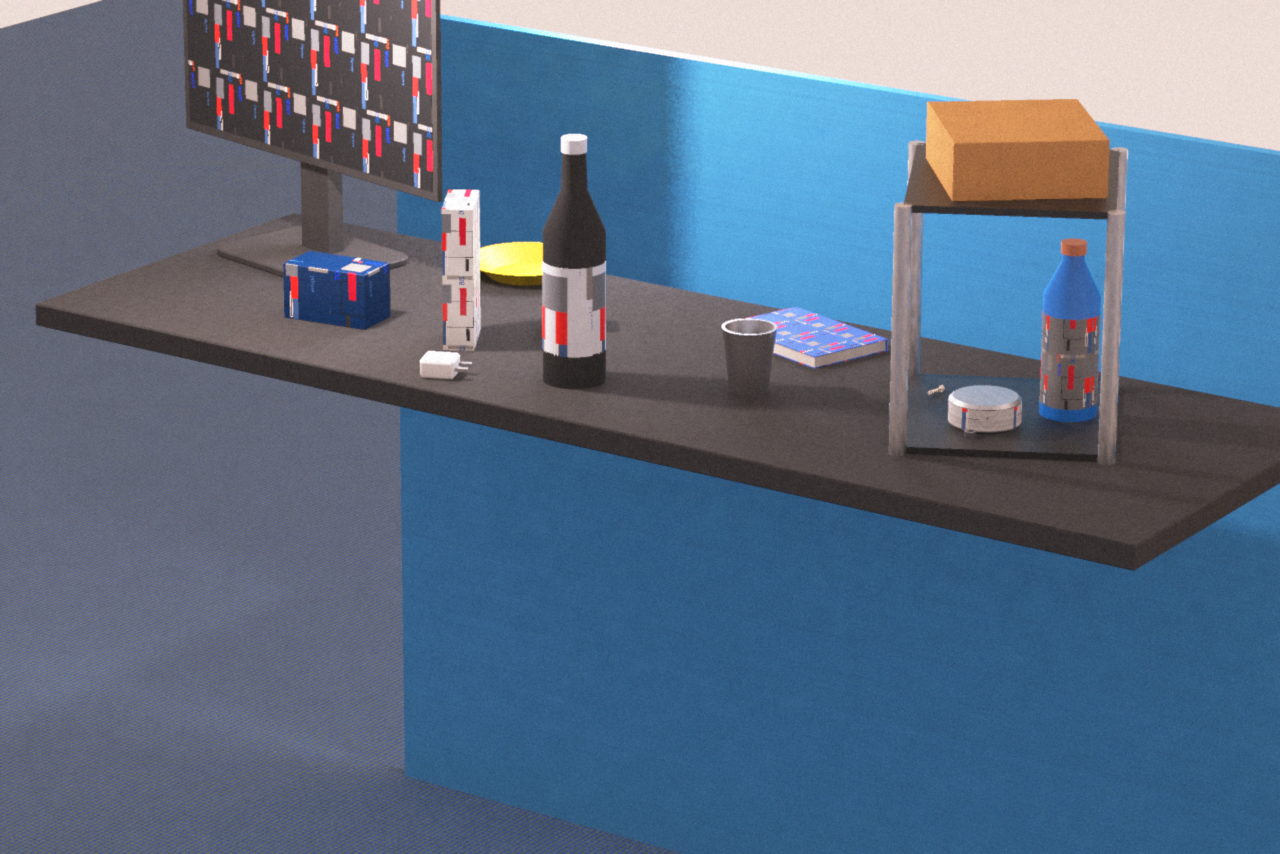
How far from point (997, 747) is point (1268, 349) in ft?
2.37

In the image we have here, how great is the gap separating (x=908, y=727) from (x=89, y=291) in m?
1.25

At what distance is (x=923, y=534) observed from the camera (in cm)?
581.9

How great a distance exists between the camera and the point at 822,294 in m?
5.81

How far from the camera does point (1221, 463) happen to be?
4982 millimetres

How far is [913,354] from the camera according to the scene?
17.227 ft

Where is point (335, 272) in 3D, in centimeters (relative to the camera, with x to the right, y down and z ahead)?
(-38.0, -19.3, 545.2)

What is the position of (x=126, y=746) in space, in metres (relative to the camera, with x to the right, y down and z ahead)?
(-0.771, 0.480, 6.564)

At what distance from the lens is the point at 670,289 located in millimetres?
5631

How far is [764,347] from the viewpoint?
5189 millimetres

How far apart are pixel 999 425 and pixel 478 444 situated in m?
1.34

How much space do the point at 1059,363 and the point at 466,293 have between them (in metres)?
0.76

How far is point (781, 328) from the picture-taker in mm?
5419

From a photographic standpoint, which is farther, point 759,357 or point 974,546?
point 974,546

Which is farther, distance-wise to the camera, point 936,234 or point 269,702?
point 269,702

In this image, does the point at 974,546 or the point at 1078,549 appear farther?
the point at 974,546

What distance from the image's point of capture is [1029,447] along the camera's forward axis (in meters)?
5.00
